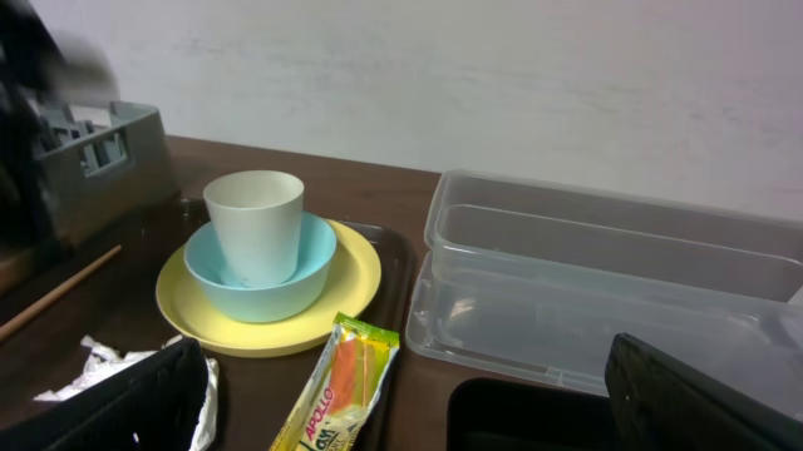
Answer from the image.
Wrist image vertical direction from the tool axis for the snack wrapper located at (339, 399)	down
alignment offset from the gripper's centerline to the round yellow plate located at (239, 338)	11.9 centimeters left, 13.2 centimeters down
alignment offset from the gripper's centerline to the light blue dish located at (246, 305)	11.2 centimeters left, 10.7 centimeters down
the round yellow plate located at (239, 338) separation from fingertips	24.4 centimeters
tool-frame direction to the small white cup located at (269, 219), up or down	down
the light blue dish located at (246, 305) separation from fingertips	23.4 centimeters
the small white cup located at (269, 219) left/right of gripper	left
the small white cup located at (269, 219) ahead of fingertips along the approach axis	19.8 centimeters
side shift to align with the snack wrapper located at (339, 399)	3.7 centimeters left
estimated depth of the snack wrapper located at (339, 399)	25.2 centimeters
